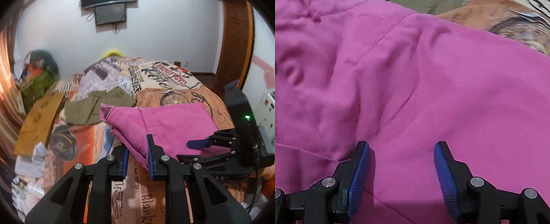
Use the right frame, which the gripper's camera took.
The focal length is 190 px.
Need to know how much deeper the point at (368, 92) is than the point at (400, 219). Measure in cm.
The point at (368, 92) is farther by 3.5 centimetres.
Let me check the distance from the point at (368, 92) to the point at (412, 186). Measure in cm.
I'd say 7.2 centimetres.
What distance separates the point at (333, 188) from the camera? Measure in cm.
Its depth is about 7.2 centimetres.
